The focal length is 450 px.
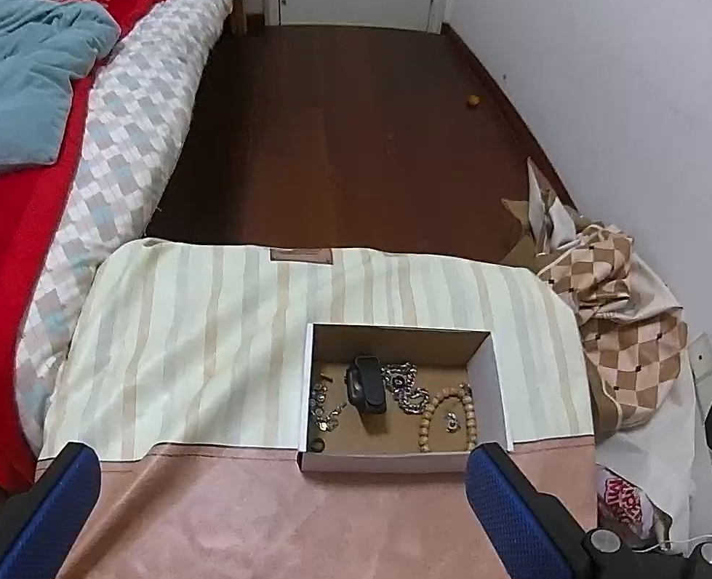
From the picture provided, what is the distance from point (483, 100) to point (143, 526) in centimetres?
189.2

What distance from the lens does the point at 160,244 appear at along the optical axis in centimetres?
51.1

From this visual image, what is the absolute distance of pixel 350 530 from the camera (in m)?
0.36

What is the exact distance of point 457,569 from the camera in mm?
346

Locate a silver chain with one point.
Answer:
(405, 391)

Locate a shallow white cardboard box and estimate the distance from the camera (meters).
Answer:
(380, 462), 0.353 meters

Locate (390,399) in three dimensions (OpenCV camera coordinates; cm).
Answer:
(3.6, 10.9, 43.7)

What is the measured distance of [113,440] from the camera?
1.203 ft

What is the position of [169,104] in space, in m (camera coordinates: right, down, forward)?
(-0.331, -0.349, 0.720)

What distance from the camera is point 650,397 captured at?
713mm

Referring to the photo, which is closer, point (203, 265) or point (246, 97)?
point (203, 265)

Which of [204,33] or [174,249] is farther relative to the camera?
[204,33]

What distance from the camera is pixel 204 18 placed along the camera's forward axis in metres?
1.01

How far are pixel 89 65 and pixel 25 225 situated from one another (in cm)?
41.6

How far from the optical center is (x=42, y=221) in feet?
1.52

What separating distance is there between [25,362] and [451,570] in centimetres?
47.7

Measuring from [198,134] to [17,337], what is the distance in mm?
1191

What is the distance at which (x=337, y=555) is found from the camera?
343mm

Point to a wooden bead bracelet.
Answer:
(449, 417)

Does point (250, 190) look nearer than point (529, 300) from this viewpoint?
No
